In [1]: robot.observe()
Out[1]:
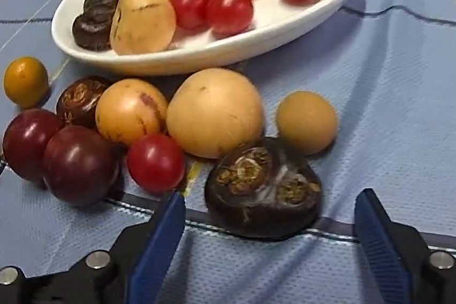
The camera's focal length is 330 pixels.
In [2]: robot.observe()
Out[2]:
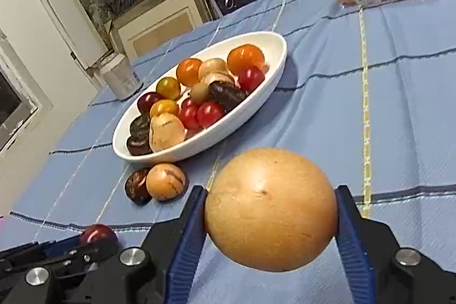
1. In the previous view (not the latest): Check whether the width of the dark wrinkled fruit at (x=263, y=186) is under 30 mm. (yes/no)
no
